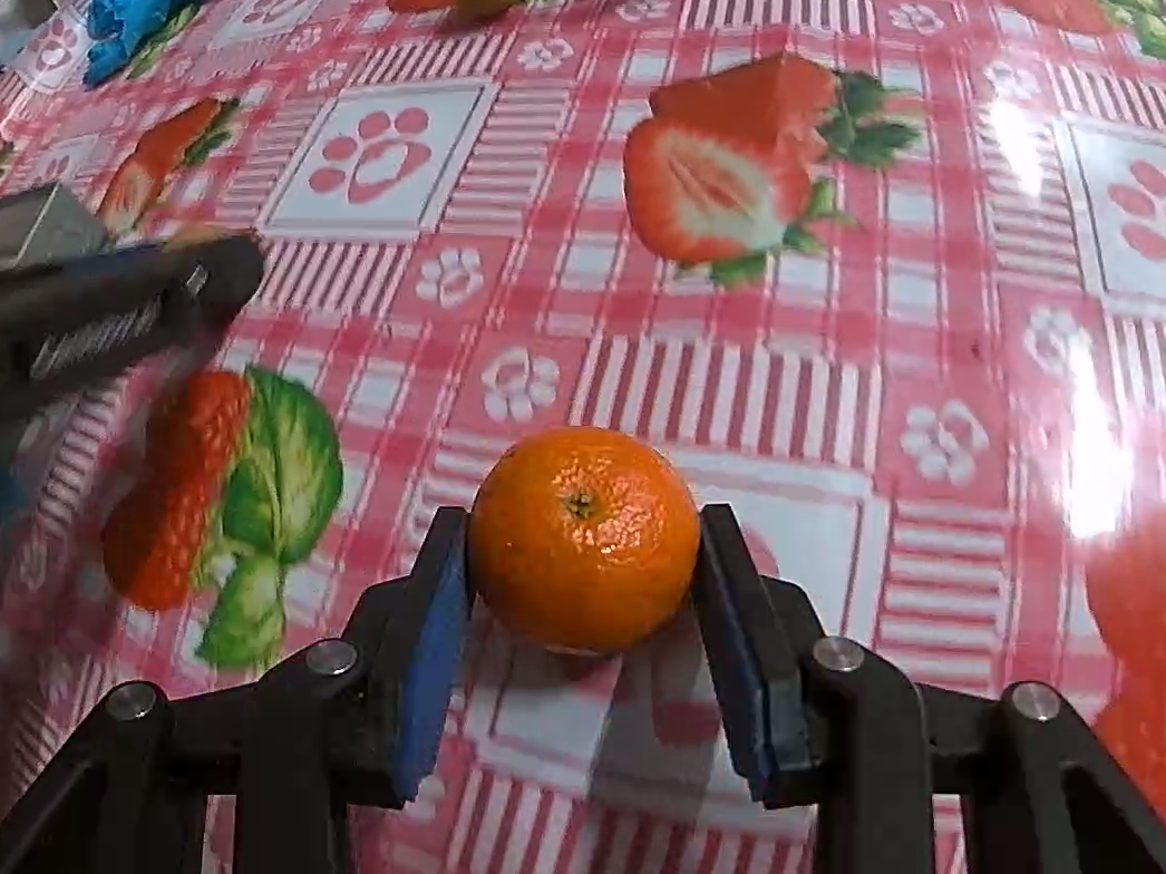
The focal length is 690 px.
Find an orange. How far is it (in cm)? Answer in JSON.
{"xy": [582, 531], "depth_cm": 9.8}
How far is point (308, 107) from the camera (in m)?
0.242
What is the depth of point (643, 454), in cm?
10.9
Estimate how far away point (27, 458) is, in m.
0.193
